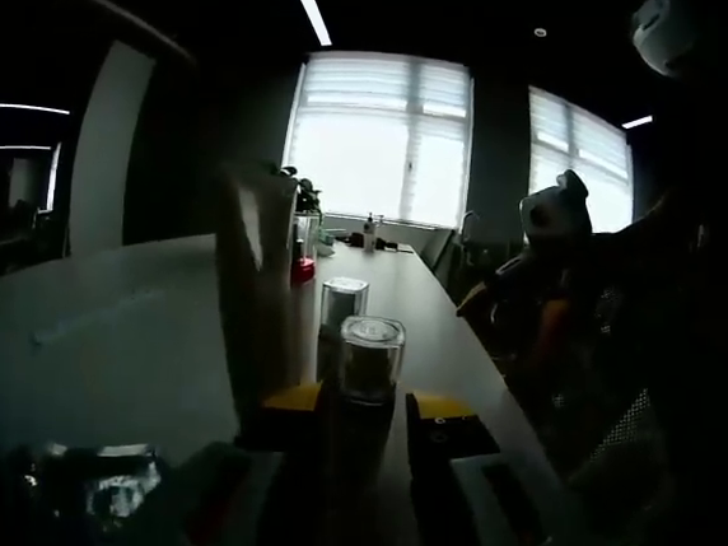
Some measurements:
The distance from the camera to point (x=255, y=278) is 0.13 meters.
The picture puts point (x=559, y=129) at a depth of 2.02 meters.
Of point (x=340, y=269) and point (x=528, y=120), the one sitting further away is point (x=528, y=120).
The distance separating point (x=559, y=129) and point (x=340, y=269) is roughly 2.95 meters.
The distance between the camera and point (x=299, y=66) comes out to 2.13 meters.
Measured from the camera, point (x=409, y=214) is 2.40 meters away.
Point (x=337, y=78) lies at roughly 2.19 meters from the camera.
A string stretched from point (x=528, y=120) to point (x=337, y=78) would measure 2.00 meters.
